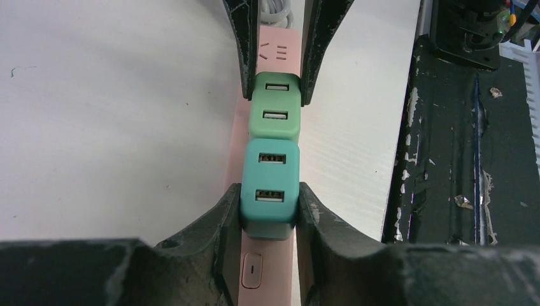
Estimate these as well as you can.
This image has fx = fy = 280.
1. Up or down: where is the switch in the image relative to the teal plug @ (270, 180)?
down
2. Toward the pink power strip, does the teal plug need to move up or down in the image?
down
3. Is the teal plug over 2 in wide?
no
